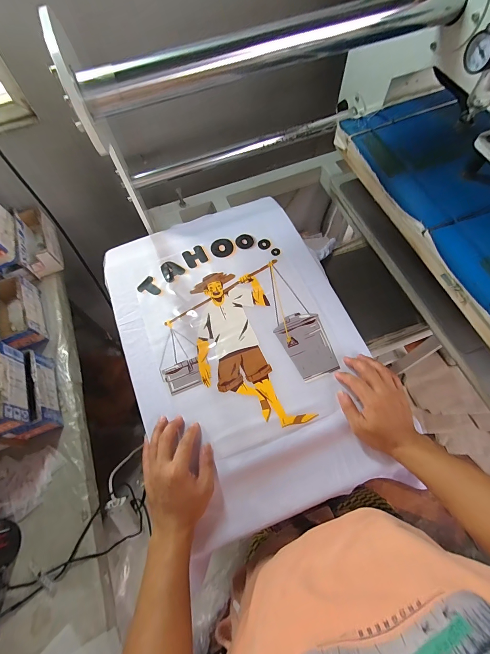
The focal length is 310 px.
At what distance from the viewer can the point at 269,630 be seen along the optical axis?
0.26 meters

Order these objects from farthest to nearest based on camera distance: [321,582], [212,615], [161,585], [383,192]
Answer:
[212,615] → [383,192] → [161,585] → [321,582]

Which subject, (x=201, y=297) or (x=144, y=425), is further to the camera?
(x=201, y=297)

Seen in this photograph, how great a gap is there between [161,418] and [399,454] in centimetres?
36.2

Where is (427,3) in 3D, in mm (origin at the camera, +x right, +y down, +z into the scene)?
(288, -509, 482)

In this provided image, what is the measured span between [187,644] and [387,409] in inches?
14.78

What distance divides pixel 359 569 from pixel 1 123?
975 millimetres

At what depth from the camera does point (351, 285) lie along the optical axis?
2.638ft

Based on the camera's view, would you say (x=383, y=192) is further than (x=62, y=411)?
No

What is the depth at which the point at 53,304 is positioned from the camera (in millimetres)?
769

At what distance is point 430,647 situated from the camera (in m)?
0.20

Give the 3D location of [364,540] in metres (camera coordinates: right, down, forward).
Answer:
(0.132, 0.235, 0.337)

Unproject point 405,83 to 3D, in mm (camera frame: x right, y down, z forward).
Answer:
(333, -504, 635)

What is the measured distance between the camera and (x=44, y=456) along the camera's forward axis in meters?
0.61

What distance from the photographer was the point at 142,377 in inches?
21.14

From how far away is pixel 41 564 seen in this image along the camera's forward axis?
54.3cm

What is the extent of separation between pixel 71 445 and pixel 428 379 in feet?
4.48

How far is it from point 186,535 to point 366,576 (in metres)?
0.23

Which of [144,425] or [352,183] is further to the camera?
[352,183]

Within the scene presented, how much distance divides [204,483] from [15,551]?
42.0 cm

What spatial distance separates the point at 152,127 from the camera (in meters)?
0.77

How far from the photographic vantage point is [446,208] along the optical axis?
500 mm

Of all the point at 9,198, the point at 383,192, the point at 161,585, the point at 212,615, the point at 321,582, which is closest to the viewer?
the point at 321,582
